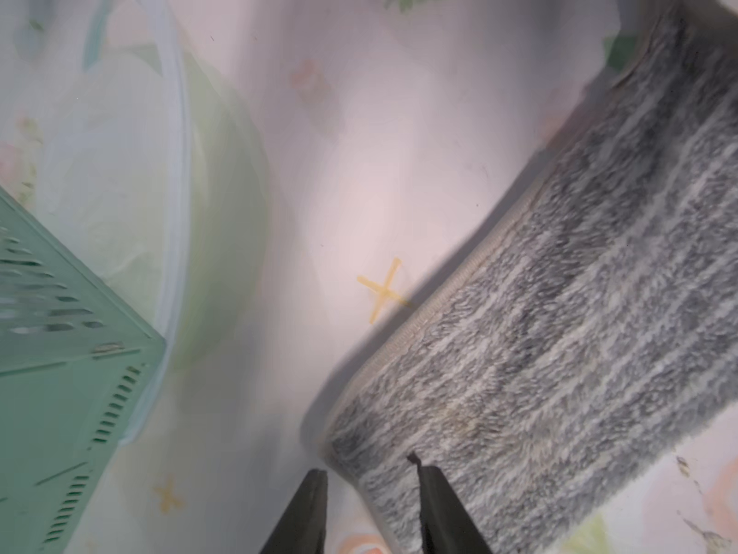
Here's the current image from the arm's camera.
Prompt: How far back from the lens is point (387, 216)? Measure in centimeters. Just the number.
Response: 15.5

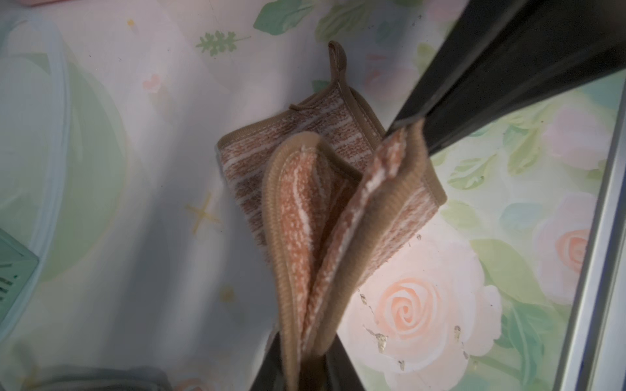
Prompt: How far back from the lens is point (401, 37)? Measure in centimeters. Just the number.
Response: 17.9

